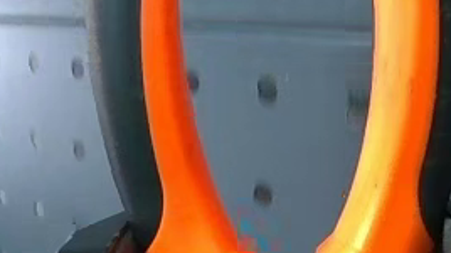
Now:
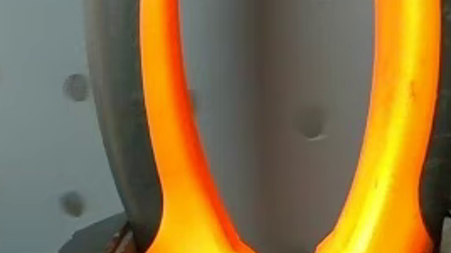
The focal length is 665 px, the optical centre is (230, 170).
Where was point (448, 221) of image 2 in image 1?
on the gripper
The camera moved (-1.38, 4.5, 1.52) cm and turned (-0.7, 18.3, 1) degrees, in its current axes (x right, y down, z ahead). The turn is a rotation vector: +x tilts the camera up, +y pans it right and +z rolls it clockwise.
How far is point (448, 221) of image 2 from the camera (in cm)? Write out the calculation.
In image 1: it moves with the camera, so can't triangulate
Depth: about 9.2 cm
